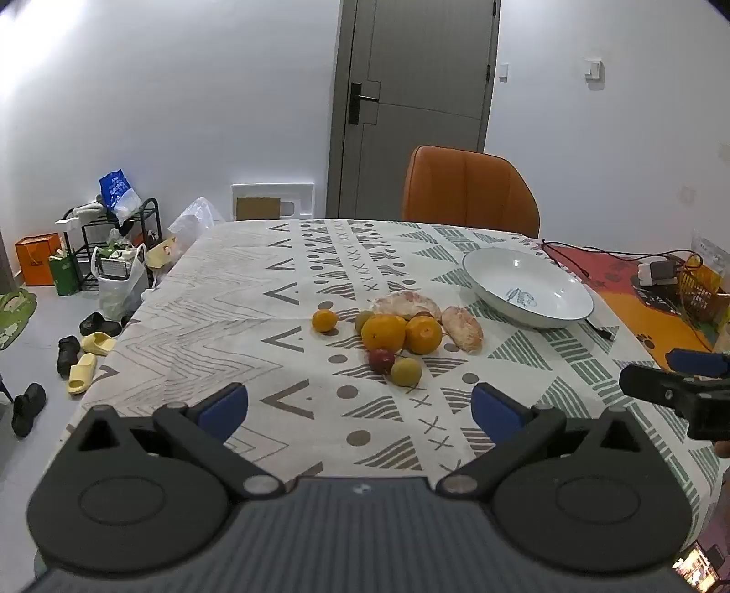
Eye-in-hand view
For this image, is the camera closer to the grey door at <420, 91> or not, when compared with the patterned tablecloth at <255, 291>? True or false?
false
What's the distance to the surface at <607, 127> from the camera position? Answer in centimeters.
84.9 cm
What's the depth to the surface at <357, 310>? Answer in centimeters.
39.8 cm
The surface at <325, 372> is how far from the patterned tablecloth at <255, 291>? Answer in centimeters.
16.3 cm
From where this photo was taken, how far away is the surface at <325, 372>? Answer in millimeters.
306 mm
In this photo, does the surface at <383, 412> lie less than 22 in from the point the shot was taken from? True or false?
true
